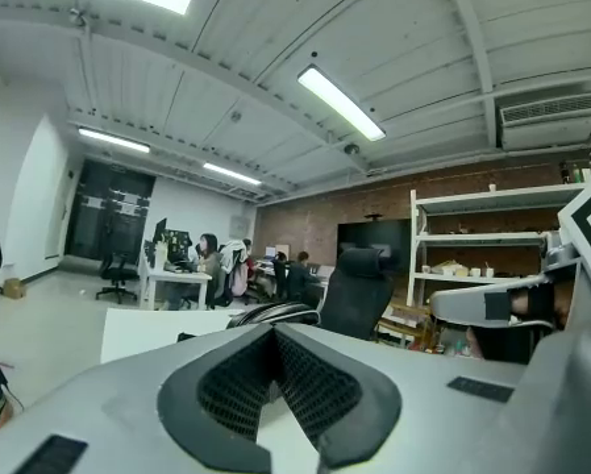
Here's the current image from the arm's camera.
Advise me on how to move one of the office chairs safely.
Roll it slowly by its backrest.

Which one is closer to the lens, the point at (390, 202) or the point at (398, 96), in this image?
the point at (398, 96)

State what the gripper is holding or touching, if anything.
The gripper doesn't appear to be holding anything.

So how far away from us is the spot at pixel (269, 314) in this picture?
0.35m

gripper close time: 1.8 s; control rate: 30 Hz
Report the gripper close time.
1.8 s

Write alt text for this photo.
A wide-angle view from a gripper of an office with people at desks, a brick wall and white shelves.

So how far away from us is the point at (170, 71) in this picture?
1.52m

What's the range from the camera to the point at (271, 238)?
5.15m

